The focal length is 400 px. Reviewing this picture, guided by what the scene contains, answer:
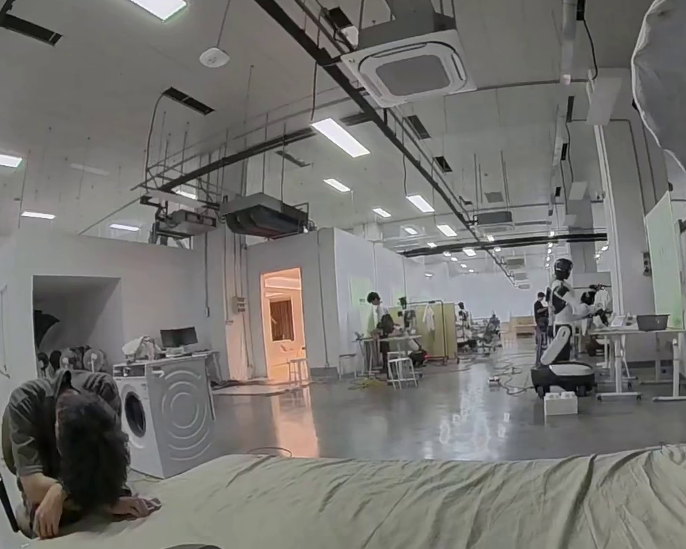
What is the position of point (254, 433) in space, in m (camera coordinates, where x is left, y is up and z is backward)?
(1.002, -1.603, -3.945)

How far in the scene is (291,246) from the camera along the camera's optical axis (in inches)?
327.25

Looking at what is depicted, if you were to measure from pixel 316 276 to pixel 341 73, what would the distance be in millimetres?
4478

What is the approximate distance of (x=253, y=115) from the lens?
7117mm

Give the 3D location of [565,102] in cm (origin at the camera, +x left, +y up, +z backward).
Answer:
(-359.5, 324.1, -585.7)

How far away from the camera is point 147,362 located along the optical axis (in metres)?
2.617

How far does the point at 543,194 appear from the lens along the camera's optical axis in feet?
23.754

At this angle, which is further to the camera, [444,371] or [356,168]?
[356,168]

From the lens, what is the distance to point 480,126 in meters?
7.266

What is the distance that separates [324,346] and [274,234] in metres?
2.527

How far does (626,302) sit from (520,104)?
409.9cm

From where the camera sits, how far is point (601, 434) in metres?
2.300

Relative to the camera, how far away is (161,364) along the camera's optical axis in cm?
267.3

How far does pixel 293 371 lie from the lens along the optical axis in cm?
769.3

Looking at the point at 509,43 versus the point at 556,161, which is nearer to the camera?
the point at 509,43

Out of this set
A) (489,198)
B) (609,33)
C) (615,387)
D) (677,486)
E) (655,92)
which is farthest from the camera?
(489,198)

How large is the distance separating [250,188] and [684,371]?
8084mm

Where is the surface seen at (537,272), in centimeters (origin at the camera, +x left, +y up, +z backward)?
(-355.3, 13.8, -673.2)

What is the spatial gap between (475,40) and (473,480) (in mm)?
6139

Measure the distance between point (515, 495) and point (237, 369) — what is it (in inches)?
298.74

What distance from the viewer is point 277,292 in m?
8.390

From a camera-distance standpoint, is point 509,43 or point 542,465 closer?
point 542,465

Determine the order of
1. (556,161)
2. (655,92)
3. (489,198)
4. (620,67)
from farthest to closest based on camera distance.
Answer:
(489,198) → (556,161) → (620,67) → (655,92)
